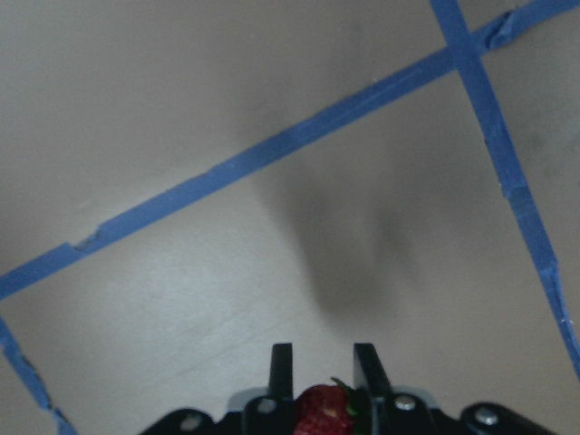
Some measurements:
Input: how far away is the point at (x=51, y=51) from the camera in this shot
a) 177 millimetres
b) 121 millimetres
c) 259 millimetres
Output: a
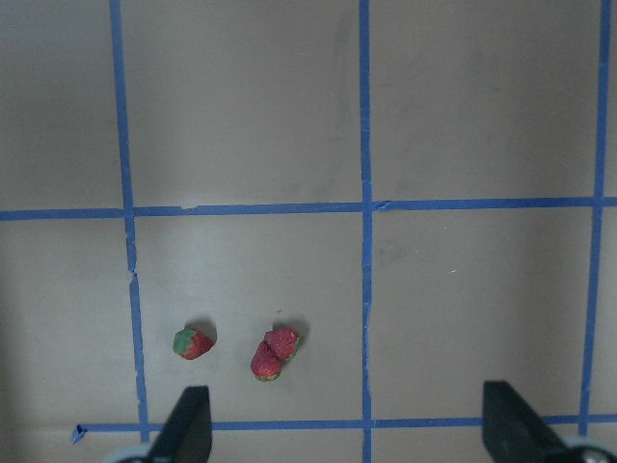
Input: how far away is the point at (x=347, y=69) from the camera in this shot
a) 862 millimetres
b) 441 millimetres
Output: b
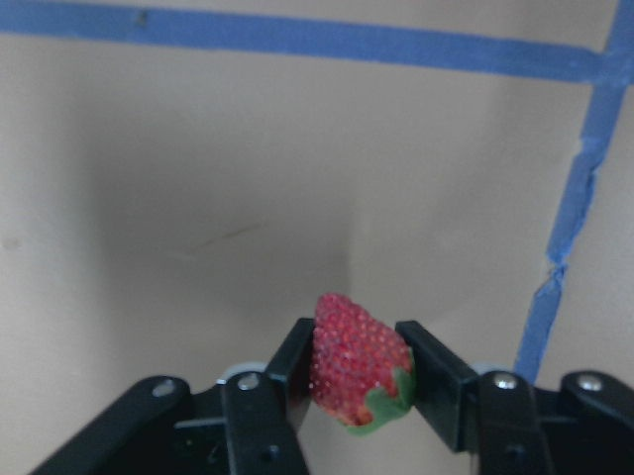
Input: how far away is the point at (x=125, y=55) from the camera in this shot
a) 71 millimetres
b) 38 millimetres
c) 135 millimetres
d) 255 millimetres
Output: c
